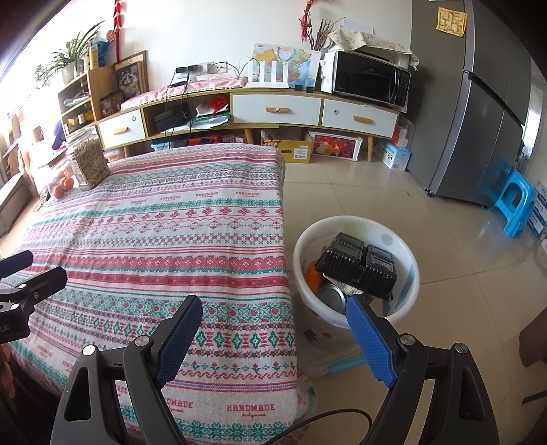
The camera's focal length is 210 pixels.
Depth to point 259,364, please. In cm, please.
around 17.0cm
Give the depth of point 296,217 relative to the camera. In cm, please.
around 80.3cm
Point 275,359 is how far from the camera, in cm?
around 17.3cm
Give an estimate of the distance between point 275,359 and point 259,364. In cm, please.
around 1.5cm
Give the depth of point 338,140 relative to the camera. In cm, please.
around 113.2cm
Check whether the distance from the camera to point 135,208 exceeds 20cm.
yep
